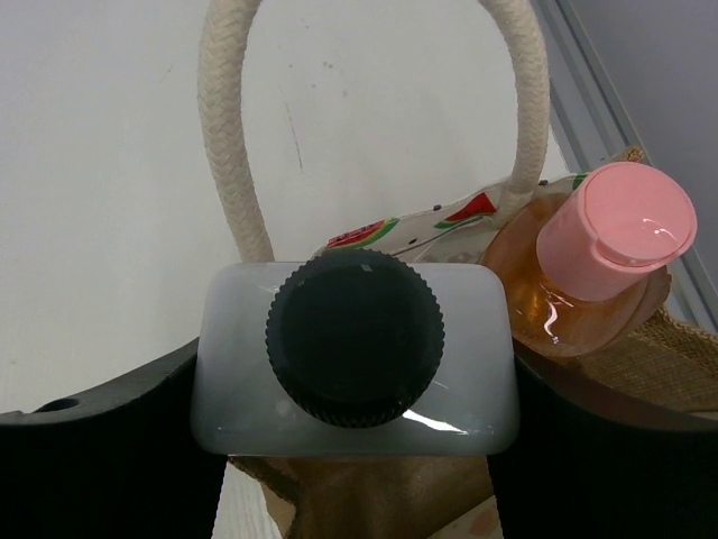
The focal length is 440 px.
> sideways offset the bag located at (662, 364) vs gripper
Answer in inches.
4.8 to the right
> How far must I translate sideways so my jaws align with the bottle located at (574, 258) (inches)?
2.2 to the right
> fingers to the black cap how far
Answer in inches.
2.2
